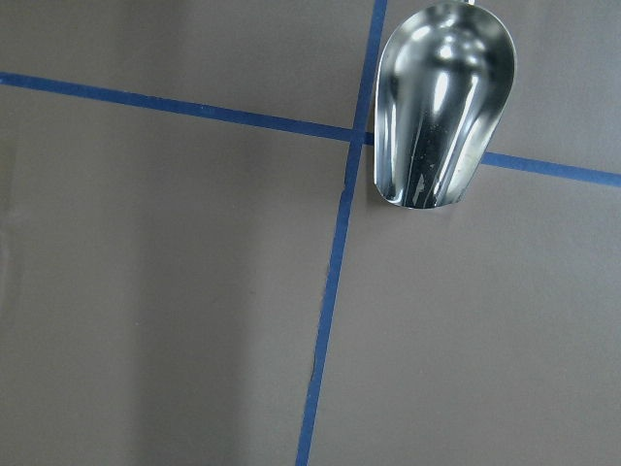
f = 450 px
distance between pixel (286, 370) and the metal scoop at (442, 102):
24cm
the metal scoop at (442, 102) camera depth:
33cm
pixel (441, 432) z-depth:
37cm
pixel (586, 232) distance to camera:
36cm
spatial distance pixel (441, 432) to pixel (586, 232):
20cm
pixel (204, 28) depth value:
35cm
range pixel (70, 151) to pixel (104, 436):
23cm
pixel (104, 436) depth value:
37cm
